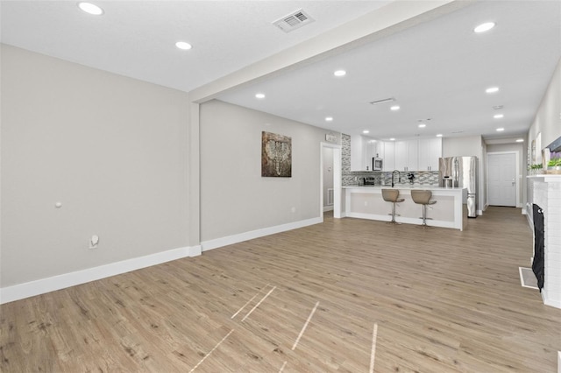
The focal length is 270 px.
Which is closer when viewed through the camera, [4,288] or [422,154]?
[4,288]

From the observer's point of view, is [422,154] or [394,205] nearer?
[394,205]

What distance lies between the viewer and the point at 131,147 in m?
3.61

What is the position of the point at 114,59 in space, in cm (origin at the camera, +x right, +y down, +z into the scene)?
(-190, -146, 306)

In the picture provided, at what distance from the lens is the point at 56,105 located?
302 centimetres

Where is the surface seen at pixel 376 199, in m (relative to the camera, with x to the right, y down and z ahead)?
(2.76, 0.37, 7.68)

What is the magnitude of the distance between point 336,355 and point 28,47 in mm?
4088

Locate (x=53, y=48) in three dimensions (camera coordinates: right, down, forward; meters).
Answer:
(-2.39, -1.45, 2.81)

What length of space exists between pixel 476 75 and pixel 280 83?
2648 millimetres

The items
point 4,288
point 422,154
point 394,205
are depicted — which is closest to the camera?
point 4,288

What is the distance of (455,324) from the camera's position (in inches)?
87.0

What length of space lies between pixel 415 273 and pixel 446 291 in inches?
21.0

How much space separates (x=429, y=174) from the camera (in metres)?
9.30

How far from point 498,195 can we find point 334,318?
11.5 metres

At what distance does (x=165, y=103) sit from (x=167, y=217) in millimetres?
1695

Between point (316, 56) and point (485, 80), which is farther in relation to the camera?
point (485, 80)

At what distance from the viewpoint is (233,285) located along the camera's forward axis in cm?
307

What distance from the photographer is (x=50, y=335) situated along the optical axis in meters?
2.12

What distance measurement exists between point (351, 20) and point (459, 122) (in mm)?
5549

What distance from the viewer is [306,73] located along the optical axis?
3.51m

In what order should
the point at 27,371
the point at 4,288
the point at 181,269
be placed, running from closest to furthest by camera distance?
1. the point at 27,371
2. the point at 4,288
3. the point at 181,269

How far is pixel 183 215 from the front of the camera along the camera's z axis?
4.21 meters

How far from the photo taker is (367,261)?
3893 mm
